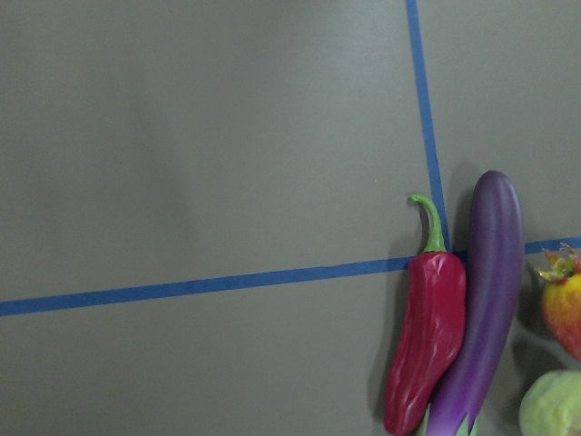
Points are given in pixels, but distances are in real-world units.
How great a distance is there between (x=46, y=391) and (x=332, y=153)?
10.63 inches

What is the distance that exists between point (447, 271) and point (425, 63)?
17.5 cm

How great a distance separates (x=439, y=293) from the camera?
30.9 centimetres

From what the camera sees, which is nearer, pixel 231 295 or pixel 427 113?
pixel 231 295

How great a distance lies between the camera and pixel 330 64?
1.123 ft

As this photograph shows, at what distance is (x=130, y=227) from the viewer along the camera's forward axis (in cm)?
31.0

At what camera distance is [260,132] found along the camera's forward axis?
33.0 cm

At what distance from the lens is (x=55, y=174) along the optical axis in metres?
0.31

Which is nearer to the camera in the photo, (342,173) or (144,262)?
(144,262)

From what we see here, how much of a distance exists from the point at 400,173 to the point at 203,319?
0.632 ft

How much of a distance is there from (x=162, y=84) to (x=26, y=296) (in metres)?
0.18

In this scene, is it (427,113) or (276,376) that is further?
(427,113)

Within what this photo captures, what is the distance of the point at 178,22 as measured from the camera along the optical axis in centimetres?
32.8

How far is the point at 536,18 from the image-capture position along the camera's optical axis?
0.37m

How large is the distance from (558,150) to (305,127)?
0.735ft

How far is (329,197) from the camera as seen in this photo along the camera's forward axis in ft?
1.09

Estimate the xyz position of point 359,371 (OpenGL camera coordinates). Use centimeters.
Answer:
(5.3, -11.7, -32.6)

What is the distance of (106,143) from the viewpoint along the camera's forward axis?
31.3 cm

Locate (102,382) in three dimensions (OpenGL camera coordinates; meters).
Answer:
(-0.133, -0.115, -0.297)

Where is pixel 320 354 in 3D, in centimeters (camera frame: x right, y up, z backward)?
(2.3, -10.3, -32.3)

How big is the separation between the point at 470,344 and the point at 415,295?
5.3 cm
